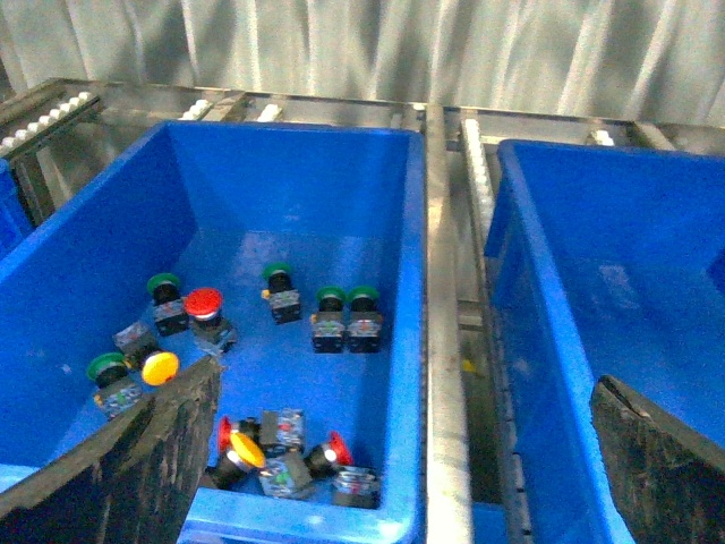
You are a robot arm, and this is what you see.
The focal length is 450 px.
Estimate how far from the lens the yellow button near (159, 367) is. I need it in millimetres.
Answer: 472 mm
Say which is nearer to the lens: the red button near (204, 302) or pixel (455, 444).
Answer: pixel (455, 444)
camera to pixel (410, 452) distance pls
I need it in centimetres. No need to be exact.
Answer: 27 cm
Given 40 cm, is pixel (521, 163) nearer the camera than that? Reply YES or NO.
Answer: NO
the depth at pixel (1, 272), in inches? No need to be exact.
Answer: 15 in
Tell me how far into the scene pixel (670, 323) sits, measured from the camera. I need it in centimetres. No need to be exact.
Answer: 58 cm
